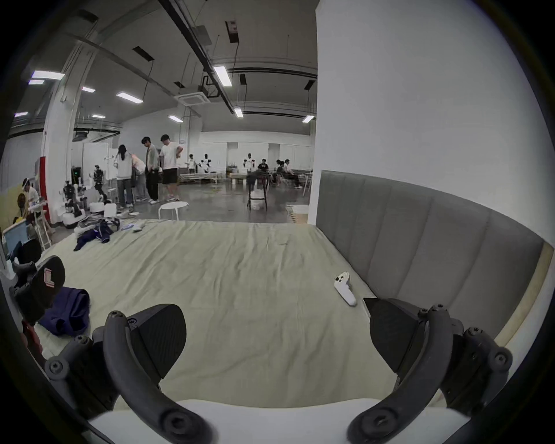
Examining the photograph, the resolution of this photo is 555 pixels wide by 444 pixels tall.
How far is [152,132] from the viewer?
5768 millimetres

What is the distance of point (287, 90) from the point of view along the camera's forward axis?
6189 mm

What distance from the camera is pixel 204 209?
313.0cm

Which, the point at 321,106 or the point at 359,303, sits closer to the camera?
the point at 359,303

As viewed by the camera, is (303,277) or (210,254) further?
(210,254)

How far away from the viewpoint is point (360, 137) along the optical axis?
675mm

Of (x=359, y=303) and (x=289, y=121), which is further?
(x=289, y=121)

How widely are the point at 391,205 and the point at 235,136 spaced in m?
7.480

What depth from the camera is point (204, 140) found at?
251.93 inches

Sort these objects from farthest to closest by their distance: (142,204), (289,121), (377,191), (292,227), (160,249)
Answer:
(289,121) → (142,204) → (292,227) → (160,249) → (377,191)

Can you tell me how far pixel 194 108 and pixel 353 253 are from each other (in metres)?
8.772

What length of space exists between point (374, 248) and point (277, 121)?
7.708 metres

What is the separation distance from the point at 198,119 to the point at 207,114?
51.6 centimetres

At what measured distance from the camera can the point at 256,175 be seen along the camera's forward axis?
296.5cm

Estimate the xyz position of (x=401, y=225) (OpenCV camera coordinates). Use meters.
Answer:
(0.348, 0.007, 0.377)

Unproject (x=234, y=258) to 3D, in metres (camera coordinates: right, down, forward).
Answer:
(-0.177, 0.148, 0.659)

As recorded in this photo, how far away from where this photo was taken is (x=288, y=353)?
0.290m

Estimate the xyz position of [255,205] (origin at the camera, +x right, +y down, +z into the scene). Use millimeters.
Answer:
(-443, -342, 3213)

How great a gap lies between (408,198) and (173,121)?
916.7 centimetres

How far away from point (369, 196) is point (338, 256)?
1.046ft

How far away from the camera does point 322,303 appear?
448 millimetres

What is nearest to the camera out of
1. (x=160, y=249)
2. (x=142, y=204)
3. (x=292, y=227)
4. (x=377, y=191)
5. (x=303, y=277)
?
(x=377, y=191)

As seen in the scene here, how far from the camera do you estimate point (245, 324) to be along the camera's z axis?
36.3cm
